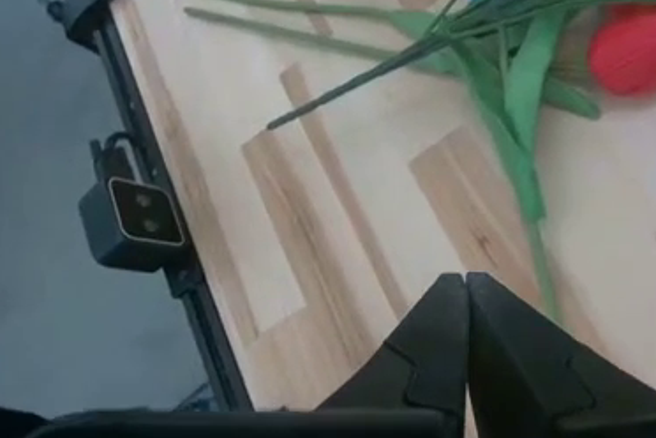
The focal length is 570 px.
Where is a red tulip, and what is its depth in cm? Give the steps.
Pixel: (644, 50)
Edge pixels: (629, 11), (655, 90)
Size in the image = sqrt((655 - 629)^2 + (90 - 11)^2) = 83 px
True size ≈ 3.7 cm
Distance = focal length * true size / size in the image = 570 * 3.7 / 83 = 25.4 cm
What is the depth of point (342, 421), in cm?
3.6
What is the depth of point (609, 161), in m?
0.27
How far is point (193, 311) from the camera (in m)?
0.34
